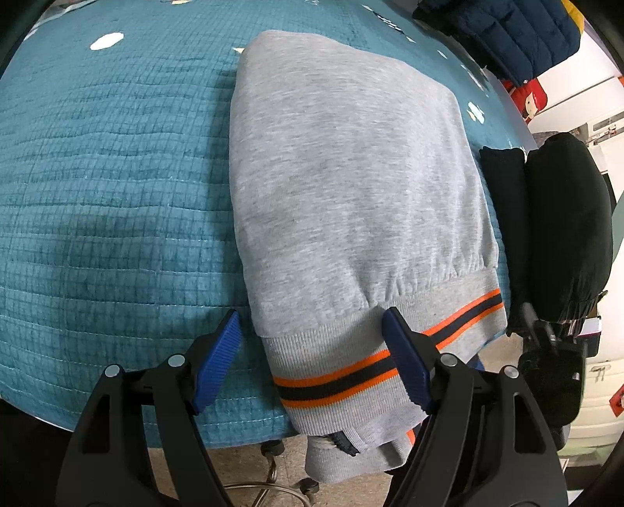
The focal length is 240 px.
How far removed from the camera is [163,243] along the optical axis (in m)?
0.105

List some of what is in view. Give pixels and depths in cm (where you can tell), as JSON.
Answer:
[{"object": "black folded garment", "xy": [562, 226]}, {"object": "grey sweatshirt", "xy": [343, 175], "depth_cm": 12.0}, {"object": "teal quilt", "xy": [109, 187]}, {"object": "navy puffer jacket", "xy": [507, 31]}]

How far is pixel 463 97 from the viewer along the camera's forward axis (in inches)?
15.91

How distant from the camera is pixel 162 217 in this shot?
10.6 cm

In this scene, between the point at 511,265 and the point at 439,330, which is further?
the point at 511,265

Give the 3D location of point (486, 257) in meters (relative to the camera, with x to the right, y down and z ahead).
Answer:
(0.153, 0.005, 0.169)

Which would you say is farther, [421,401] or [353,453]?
[353,453]

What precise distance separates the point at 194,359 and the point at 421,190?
0.508 feet

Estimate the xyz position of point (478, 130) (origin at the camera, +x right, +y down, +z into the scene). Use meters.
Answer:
(0.367, -0.265, 0.377)

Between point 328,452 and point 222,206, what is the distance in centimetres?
16.1

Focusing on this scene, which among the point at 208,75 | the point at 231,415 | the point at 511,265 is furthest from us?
the point at 511,265

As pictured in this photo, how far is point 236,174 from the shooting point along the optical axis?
0.110m

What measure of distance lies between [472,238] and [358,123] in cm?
12.6

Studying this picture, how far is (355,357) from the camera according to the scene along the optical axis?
0.366ft

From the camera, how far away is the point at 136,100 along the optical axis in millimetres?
107

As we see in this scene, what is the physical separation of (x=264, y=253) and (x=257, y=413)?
0.090 m

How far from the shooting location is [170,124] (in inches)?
4.58

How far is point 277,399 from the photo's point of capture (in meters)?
0.117
